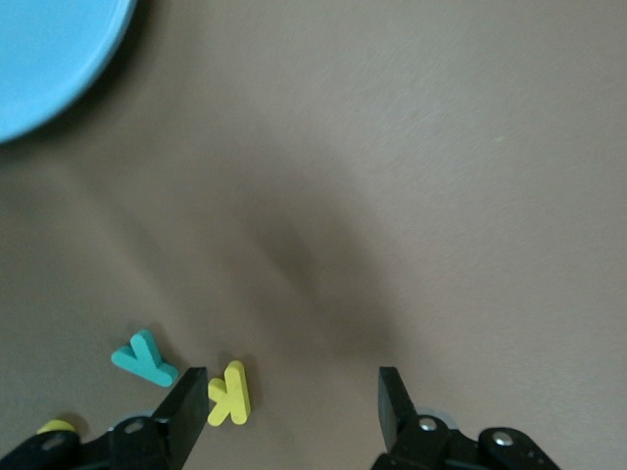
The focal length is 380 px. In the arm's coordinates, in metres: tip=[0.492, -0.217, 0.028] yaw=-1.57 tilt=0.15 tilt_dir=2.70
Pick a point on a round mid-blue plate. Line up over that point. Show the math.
Round mid-blue plate: pixel (57, 44)
Going straight down, the gripper lands at: (301, 341)
Gap right in the picture ≈ -0.106 m
Gap up in the picture ≈ 0.148 m
Picture right, in the arm's axes = (cos(yaw), sin(yaw)) = (cos(-1.57), sin(-1.57)) = (0.001, -1.000)
Picture up, in the arm's axes = (-sin(yaw), cos(yaw)) = (1.000, 0.001)
Move = gap right × picture right + gap up × picture up = -0.106 × (0.001, -1.000) + 0.148 × (1.000, 0.001) = (0.148, 0.106) m
Target = tip + move = (0.492, -0.217) + (0.148, 0.106) = (0.640, -0.111) m
Distance to move = √(0.148² + 0.106²) = 0.182 m
Lined up before the move (within 0.02 m)? 0.182 ≥ 0.02, so no
